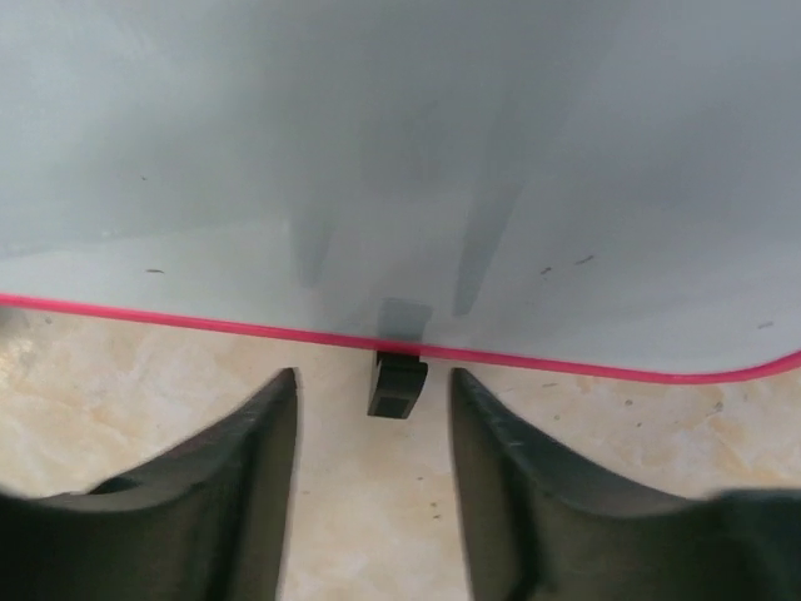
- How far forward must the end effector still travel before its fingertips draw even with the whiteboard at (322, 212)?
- 0.009 m
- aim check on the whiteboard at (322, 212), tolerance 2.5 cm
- no
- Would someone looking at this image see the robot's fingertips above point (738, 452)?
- yes
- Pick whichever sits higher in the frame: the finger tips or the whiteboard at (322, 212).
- the whiteboard at (322, 212)
